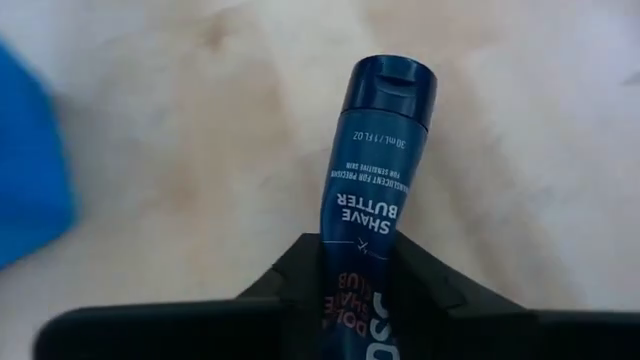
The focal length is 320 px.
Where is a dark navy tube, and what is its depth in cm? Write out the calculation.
Position in the image: (383, 124)
Edge pixels: (322, 202), (400, 213)
Apparent size = sqrt((400 - 322)**2 + (213 - 202)**2) = 79 px
Real size ~ 2.1 cm
Distance = focal length * real size / apparent size = 320 * 2.1 / 79 = 8.5 cm
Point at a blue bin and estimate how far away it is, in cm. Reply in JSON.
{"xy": [36, 199], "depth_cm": 10.8}
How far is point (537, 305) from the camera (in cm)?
9.1
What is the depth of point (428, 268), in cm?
7.5
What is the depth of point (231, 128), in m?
0.123
